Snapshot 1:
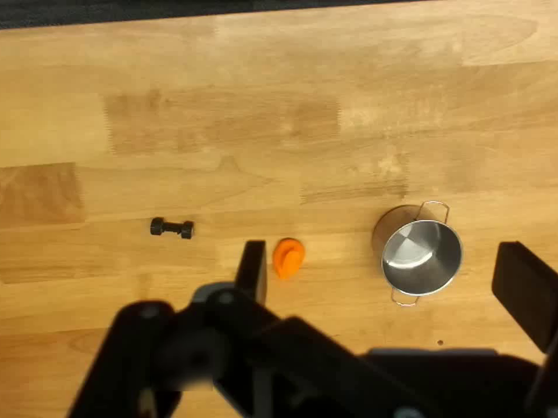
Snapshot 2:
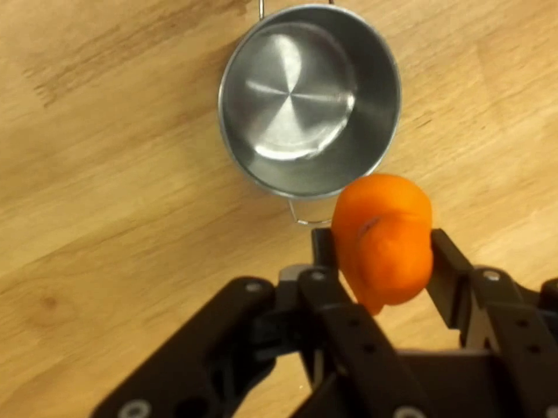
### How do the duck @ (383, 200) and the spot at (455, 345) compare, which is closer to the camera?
duck @ (383, 200)

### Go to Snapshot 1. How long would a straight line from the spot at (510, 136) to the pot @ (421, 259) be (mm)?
187

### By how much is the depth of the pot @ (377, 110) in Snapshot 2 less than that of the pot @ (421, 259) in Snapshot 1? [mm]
300

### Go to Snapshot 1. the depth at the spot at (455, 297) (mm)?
578

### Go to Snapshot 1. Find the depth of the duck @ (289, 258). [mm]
542

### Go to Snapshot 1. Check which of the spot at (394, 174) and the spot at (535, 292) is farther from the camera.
spot at (394, 174)

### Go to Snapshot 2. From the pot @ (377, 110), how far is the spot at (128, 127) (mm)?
153

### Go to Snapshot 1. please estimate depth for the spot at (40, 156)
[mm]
527

